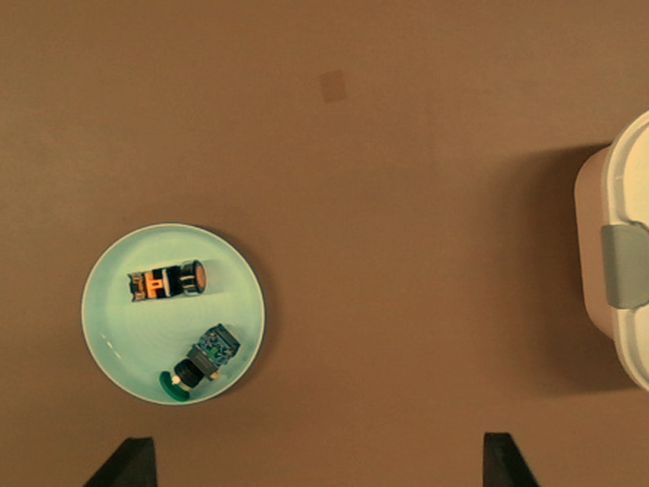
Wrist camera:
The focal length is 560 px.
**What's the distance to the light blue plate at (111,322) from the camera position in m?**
Approx. 0.592 m.

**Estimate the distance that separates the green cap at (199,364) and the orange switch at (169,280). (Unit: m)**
Approx. 0.089 m.

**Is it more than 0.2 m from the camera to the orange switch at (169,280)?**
Yes.

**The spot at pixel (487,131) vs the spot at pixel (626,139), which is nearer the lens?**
The spot at pixel (626,139).

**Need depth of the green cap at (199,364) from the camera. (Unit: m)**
Approx. 0.558 m.

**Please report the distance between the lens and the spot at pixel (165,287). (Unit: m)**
Approx. 0.547 m.

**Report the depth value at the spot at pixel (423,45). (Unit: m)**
Approx. 0.551 m.

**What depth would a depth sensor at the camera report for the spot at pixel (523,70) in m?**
Approx. 0.546 m.

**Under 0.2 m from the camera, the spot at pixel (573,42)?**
No.

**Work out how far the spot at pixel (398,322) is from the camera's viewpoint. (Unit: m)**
Approx. 0.574 m.

